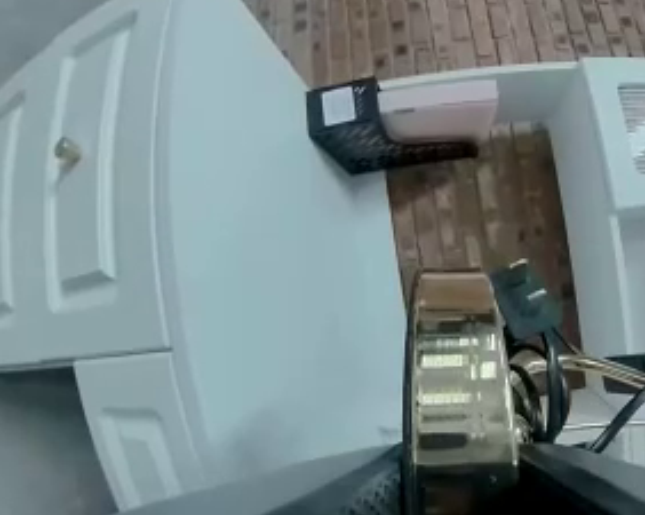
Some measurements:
[request] What depth would a depth sensor at the camera report for the spot at (x=316, y=264)?
A) 569 mm
B) 145 mm
C) 73 mm
D) 287 mm
[reply] A
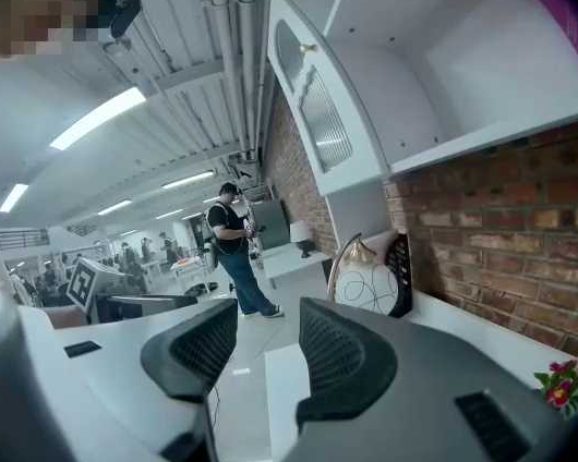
[request] What depth would a depth sensor at the camera report for the lamp at (x=369, y=286)?
A) 298 mm
B) 627 mm
[reply] A
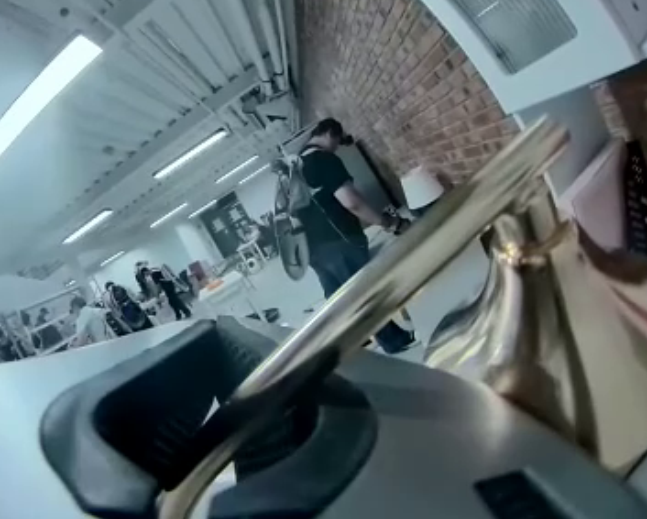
[request] What depth would a depth sensor at the camera report for the spot at (x=114, y=83)?
A) 673 mm
B) 3250 mm
C) 1479 mm
D) 306 mm
[reply] C
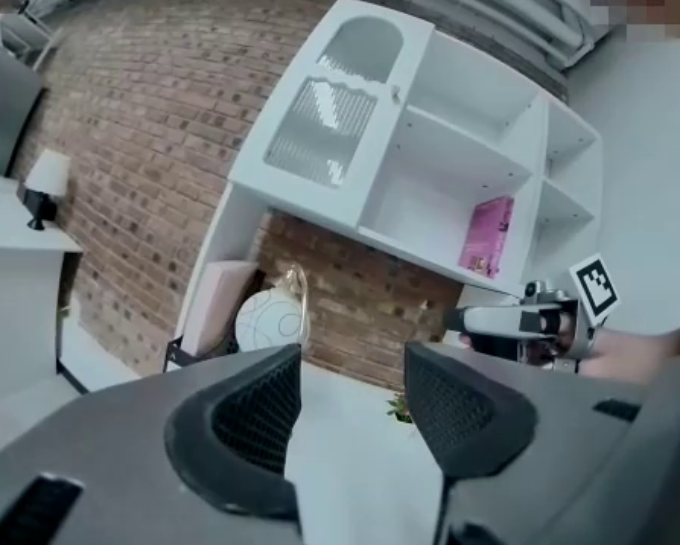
[request] What depth would a depth sensor at the camera report for the globe at (x=268, y=318)?
A) 368 mm
B) 545 mm
[reply] A
